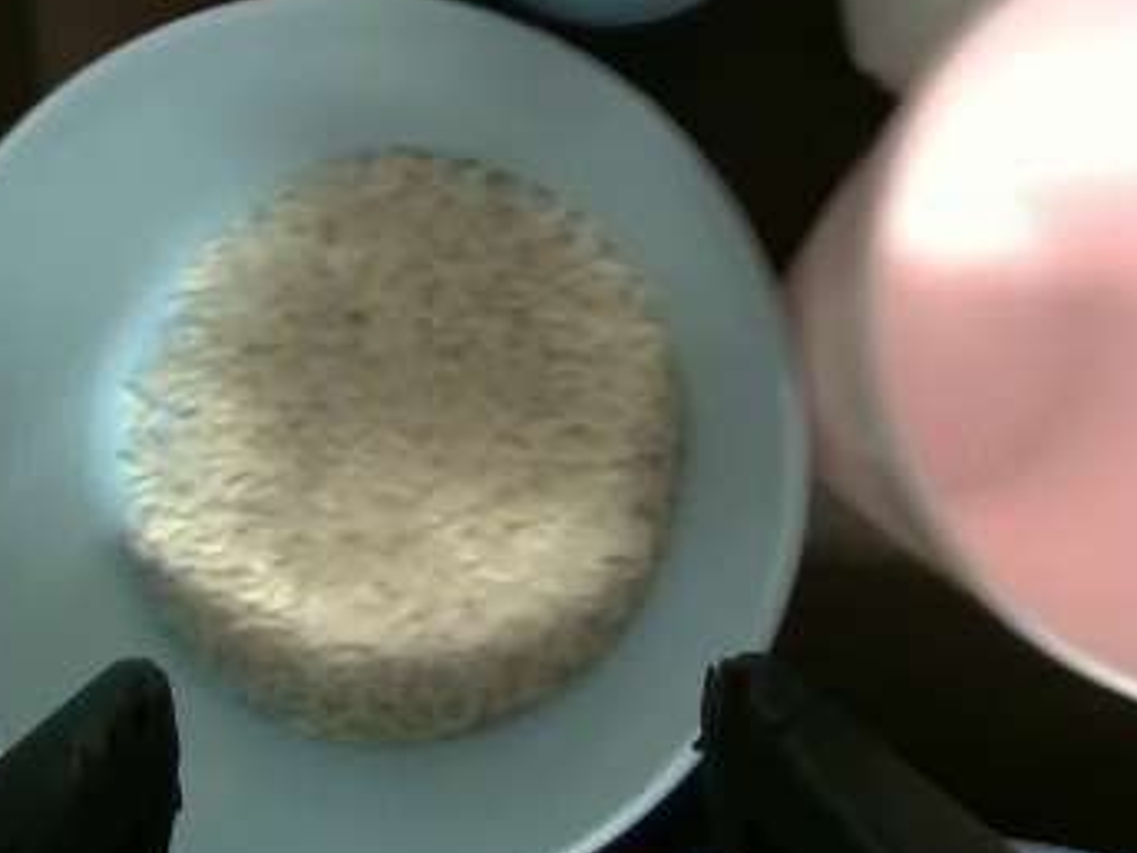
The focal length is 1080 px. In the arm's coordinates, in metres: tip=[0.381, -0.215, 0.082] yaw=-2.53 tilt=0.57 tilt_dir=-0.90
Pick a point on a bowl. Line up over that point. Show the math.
Bowl: pixel (335, 831)
Going straight down, the gripper lands at: (452, 598)
Error right in the image ≈ -0.016 m
Error up in the image ≈ -0.029 m
Image right, in the arm's axes = (cos(yaw), sin(yaw)) = (cos(-2.53), sin(-2.53)) = (-0.819, -0.574)
Image up, in the arm's axes = (-sin(yaw), cos(yaw)) = (0.574, -0.819)
Move = error right × image right + error up × image up = -0.016 × (-0.819, -0.574) + (-0.029) × (0.574, -0.819) = (-0.004, 0.033) m
Goal = tip + move = (0.381, -0.215) + (-0.004, 0.033) = (0.377, -0.182) m
Distance to move = √((-0.004)² + 0.033²) = 0.033 m
Lined up before the move (within 0.02 m)? 0.033 ≥ 0.02, so no
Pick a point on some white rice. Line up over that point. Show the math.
White rice: pixel (401, 434)
Going straight down, the gripper lands at: (452, 598)
Error right in the image ≈ -0.008 m
Error up in the image ≈ 0.025 m
Image right, in the arm's axes = (cos(yaw), sin(yaw)) = (cos(-2.53), sin(-2.53)) = (-0.819, -0.574)
Image up, in the arm's axes = (-sin(yaw), cos(yaw)) = (0.574, -0.819)
Move = error right × image right + error up × image up = -0.008 × (-0.819, -0.574) + 0.025 × (0.574, -0.819) = (0.021, -0.016) m
Goal = tip + move = (0.381, -0.215) + (0.021, -0.016) = (0.402, -0.231) m
Distance to move = √(0.021² + (-0.016)²) = 0.026 m
Lined up before the move (within 0.02 m)? 0.026 ≥ 0.02, so no
